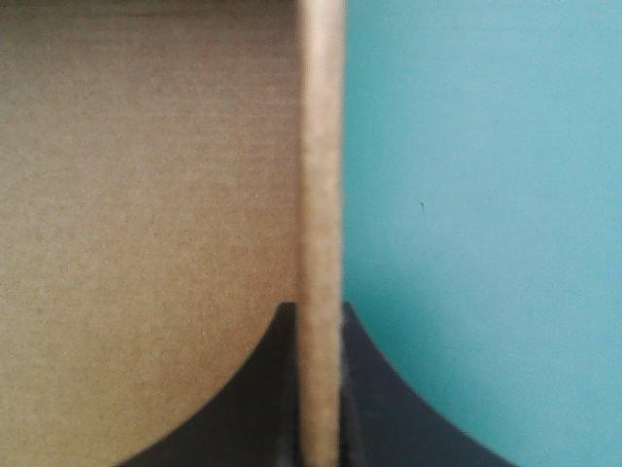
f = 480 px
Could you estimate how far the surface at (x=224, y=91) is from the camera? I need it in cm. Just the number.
15.3
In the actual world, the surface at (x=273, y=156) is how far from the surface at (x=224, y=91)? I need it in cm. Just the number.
2.5
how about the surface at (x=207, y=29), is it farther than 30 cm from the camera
no
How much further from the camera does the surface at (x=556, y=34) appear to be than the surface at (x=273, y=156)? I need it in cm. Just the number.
23.1
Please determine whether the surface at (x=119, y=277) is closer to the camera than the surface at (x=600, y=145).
yes
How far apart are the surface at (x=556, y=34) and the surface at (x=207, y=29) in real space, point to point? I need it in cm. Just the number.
33.7
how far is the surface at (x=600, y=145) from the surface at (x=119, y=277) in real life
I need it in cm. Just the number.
33.8
